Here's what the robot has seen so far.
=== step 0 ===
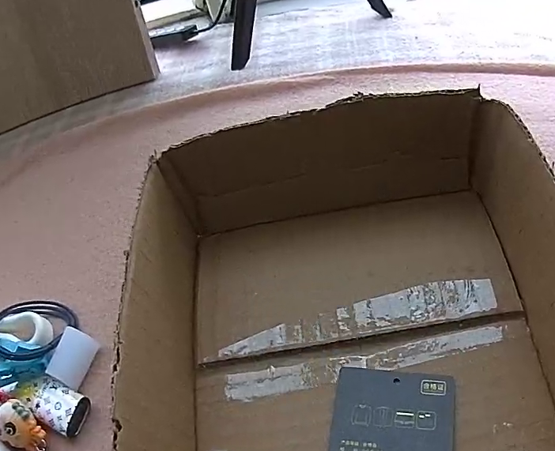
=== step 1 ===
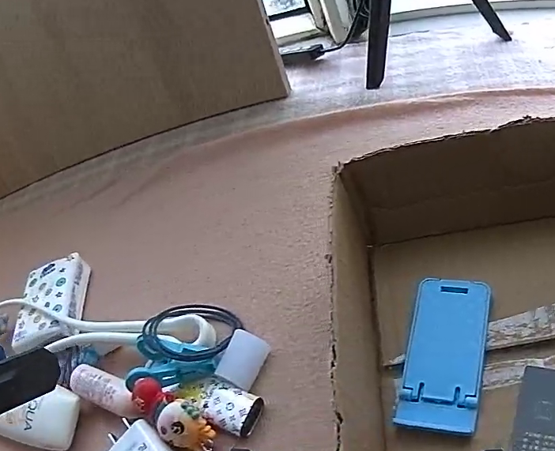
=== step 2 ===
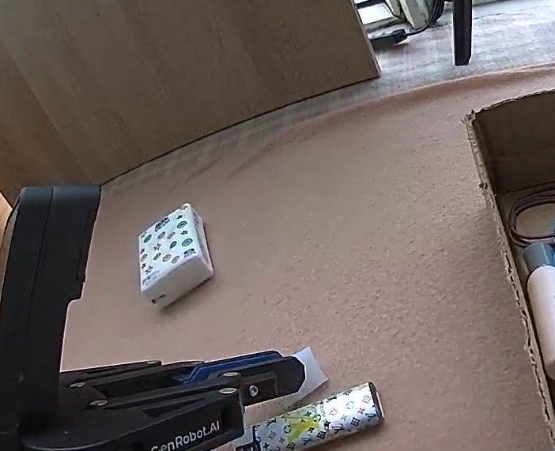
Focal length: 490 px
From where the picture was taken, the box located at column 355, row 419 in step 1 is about 16.7 centimeters away.
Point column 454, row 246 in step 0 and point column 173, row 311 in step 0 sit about 13.6 centimeters from each other.
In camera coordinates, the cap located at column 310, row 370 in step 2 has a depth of 26.2 centimeters.
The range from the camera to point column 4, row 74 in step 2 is 53.9 centimeters.
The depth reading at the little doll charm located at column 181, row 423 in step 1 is 22.4 centimeters.
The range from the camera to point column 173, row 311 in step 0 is 21.3 centimeters.
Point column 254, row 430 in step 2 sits 24.2 centimeters from the camera.
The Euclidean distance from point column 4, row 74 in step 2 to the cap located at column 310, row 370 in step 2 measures 54.7 centimeters.
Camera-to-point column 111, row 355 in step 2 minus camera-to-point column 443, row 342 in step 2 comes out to 13.3 centimeters.
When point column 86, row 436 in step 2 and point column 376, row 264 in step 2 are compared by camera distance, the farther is point column 376, row 264 in step 2.
